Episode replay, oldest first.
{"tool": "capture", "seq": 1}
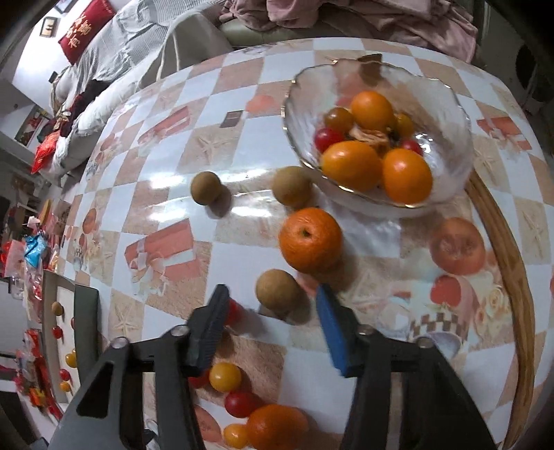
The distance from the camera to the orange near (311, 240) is 11cm.
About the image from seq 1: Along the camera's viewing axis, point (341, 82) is 13cm out.
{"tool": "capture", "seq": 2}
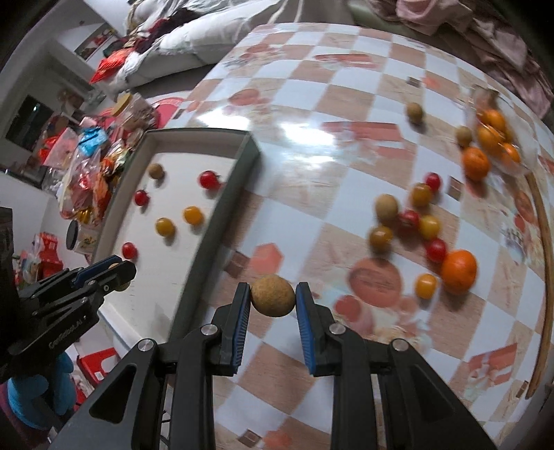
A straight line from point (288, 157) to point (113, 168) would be 65cm long.
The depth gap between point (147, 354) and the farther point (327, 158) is 15cm.
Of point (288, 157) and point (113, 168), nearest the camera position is point (288, 157).
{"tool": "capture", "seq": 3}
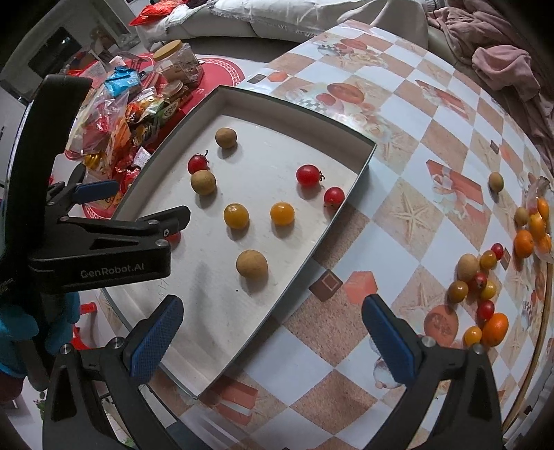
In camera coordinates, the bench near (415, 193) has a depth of 18cm.
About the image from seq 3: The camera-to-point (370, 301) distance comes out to 10cm.
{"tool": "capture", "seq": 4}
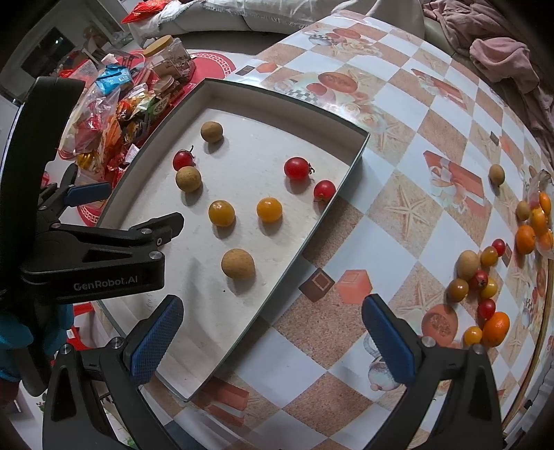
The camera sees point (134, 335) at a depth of 7cm.
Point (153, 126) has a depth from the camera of 44cm.
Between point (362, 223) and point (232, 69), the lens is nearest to point (362, 223).
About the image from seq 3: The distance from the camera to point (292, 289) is 19cm.
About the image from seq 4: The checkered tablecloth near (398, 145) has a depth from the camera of 18cm.
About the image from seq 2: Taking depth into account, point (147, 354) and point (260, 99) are 31cm apart.
